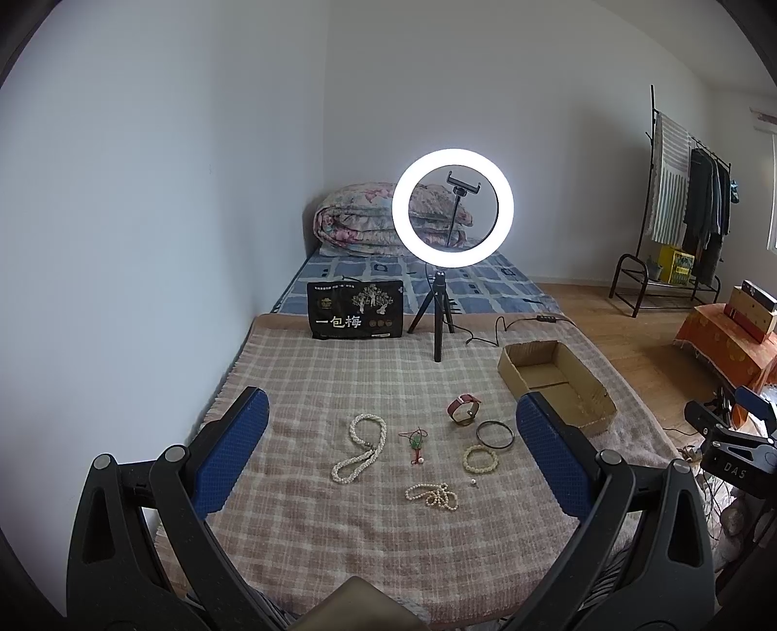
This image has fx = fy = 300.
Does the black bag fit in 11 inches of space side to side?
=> yep
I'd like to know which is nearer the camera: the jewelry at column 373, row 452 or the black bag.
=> the jewelry
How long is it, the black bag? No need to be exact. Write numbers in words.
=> nine inches
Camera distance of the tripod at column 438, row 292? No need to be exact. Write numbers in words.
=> twenty-seven inches
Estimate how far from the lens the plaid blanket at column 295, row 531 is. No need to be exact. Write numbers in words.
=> twelve inches
